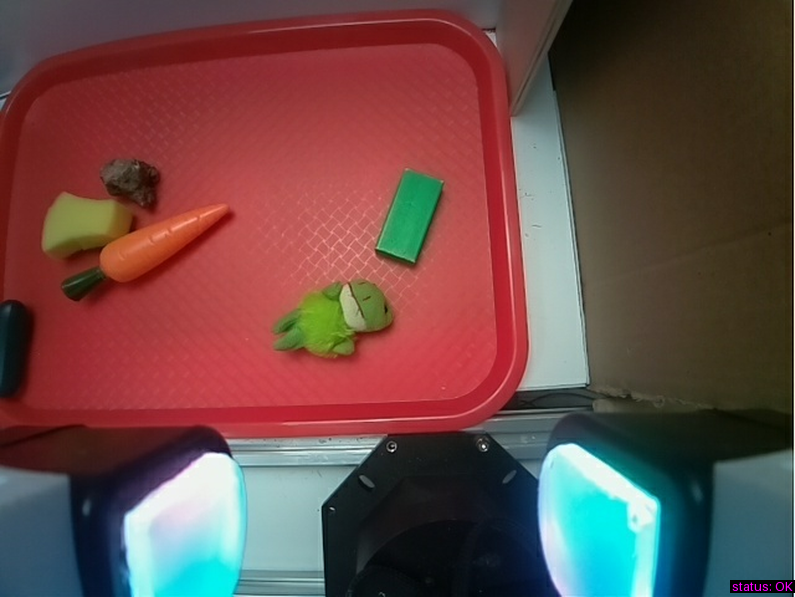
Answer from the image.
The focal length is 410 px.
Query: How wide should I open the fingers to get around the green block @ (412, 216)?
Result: 3.0 cm.
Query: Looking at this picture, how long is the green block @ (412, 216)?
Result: 6.3 cm.
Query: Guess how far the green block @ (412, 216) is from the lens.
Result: 28.6 cm.
